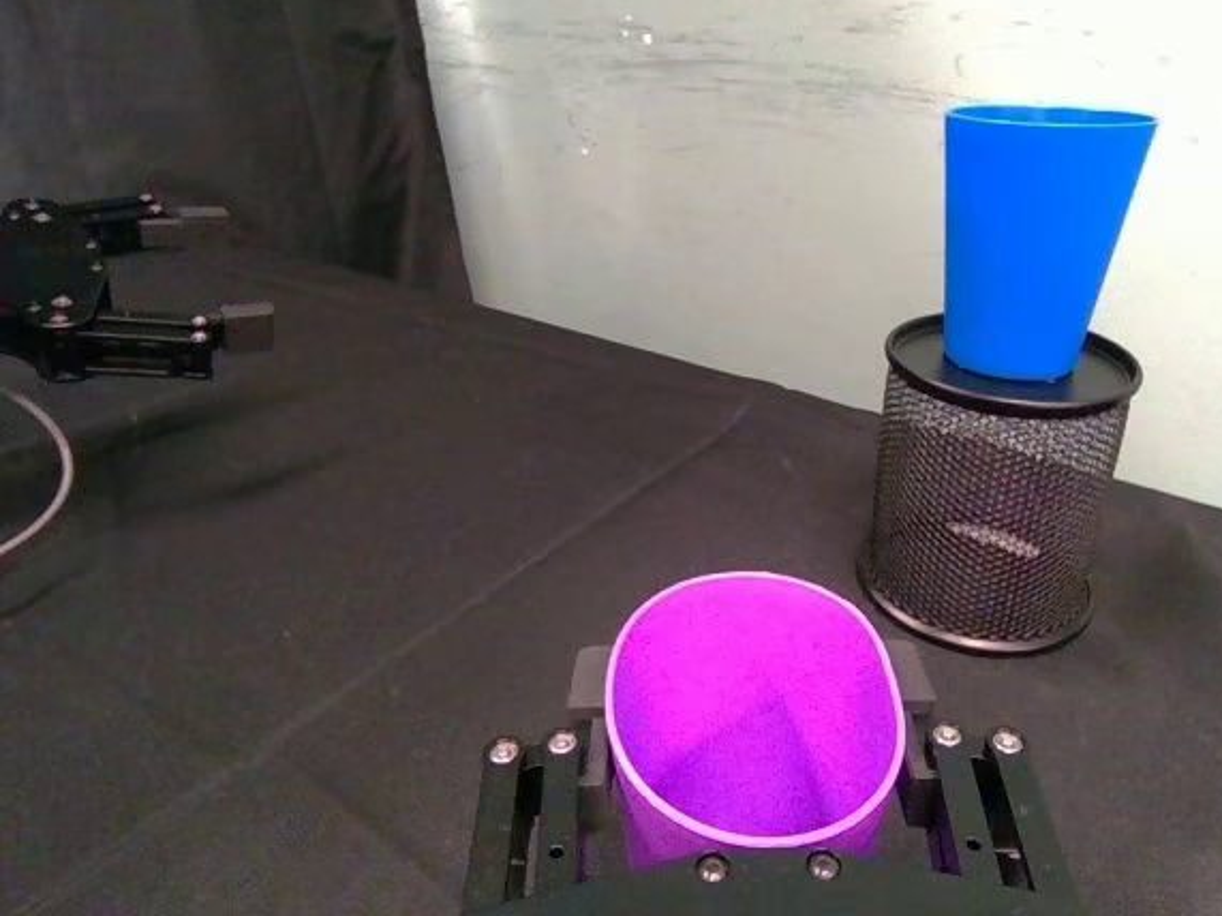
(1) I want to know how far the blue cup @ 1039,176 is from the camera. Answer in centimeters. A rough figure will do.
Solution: Approximately 25 cm.
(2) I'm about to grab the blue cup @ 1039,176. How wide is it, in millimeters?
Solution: I'd estimate 50 mm.
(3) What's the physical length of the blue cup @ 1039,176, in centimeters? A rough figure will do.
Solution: It measures roughly 9 cm.
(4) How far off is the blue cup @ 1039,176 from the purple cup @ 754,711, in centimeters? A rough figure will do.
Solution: Straight line: 17 cm.
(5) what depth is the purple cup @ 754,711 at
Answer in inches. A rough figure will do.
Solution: Close to 7 in.
